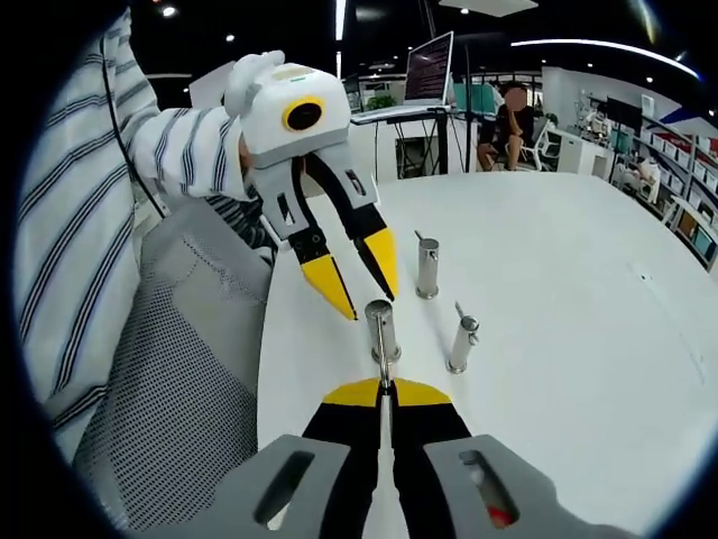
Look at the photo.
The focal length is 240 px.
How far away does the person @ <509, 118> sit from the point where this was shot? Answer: approximately 167.7 centimetres
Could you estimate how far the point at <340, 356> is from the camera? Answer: approximately 21.2 centimetres
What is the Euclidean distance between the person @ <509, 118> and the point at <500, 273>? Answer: approximately 238.9 centimetres
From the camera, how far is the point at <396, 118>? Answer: approximately 54.4 centimetres
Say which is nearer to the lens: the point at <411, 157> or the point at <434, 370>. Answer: the point at <434, 370>
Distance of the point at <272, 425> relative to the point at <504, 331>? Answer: approximately 23.3 centimetres
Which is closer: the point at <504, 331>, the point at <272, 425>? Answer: the point at <272, 425>
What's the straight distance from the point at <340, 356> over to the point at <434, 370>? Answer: approximately 8.7 centimetres
